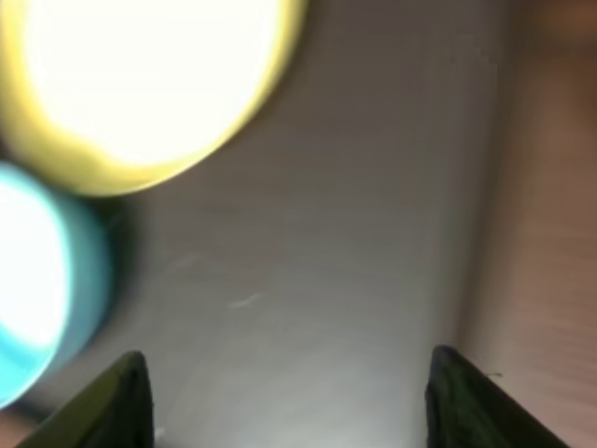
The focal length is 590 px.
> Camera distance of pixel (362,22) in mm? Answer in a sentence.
It's 277 mm away.
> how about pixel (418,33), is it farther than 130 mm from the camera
Yes
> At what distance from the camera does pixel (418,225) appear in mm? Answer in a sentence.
The camera is 267 mm from pixel (418,225).
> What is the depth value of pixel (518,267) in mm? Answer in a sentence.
Its depth is about 255 mm.
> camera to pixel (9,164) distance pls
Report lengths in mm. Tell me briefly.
Approximately 351 mm.
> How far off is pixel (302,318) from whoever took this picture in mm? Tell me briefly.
Approximately 286 mm.
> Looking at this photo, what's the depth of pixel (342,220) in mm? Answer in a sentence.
It's about 280 mm away.
